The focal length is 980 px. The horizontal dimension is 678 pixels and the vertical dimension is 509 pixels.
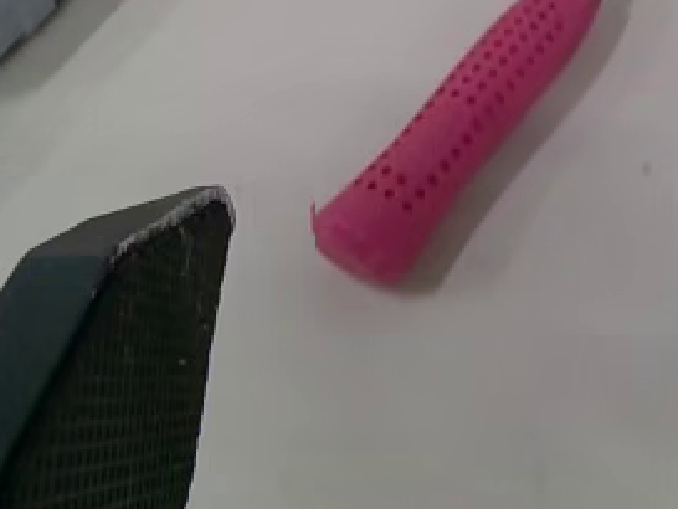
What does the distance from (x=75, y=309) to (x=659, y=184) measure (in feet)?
0.518

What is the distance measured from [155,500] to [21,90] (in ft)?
0.731

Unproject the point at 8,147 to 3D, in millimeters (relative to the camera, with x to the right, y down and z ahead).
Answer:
(-86, -29, 267)

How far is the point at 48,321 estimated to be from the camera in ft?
0.233

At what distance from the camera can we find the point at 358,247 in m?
0.204

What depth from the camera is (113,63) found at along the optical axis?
0.279 metres

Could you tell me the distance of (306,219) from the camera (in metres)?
0.224

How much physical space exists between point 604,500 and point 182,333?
0.101 m

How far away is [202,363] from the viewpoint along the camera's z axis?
0.096 m

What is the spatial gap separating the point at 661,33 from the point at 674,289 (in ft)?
0.254

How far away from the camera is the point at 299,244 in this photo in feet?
0.723

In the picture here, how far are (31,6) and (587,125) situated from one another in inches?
6.73

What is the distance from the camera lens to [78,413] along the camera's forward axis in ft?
0.227

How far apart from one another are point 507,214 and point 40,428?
15.6 centimetres

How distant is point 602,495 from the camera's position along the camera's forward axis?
166 millimetres

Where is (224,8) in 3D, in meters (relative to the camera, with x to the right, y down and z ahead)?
(-0.033, -0.071, 0.284)

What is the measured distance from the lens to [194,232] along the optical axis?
9.5cm

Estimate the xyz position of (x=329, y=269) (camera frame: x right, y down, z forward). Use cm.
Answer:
(-0.2, 0.3, 21.4)
